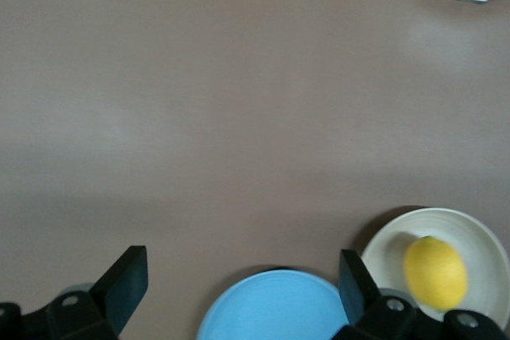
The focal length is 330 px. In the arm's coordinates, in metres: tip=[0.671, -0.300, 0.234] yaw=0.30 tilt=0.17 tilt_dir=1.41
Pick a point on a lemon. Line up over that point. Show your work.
Lemon: at (435, 272)
Going straight down, the gripper lands at: (242, 205)
Error right in the picture ≈ 0.206 m
Error up in the picture ≈ -0.072 m
Picture right, in the arm's axes = (cos(yaw), sin(yaw)) = (cos(0.30), sin(0.30)) = (0.955, 0.296)
Picture up, in the arm's axes = (-sin(yaw), cos(yaw)) = (-0.296, 0.955)
Move = error right · picture right + error up · picture up = 0.206 · (0.955, 0.296) + (-0.072) · (-0.296, 0.955) = (0.218, -0.008) m
Goal = tip + move = (0.671, -0.300) + (0.218, -0.008) = (0.889, -0.308) m
Length of the move = √(0.218² + (-0.008)²) = 0.218 m
Lined up before moving (within 0.02 m)? 0.218 ≥ 0.02, so no
